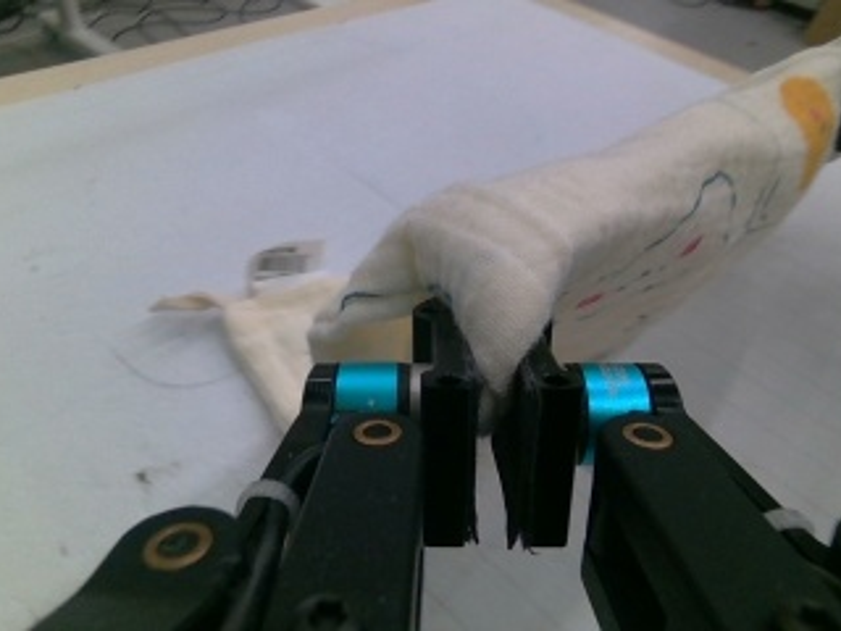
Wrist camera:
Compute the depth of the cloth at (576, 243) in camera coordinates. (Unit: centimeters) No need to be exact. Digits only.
11

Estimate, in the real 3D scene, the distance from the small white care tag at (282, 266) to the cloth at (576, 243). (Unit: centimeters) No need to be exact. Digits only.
16

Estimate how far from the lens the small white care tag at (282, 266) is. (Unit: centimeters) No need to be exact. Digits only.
24

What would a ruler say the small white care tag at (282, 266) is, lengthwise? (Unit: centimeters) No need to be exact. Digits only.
3

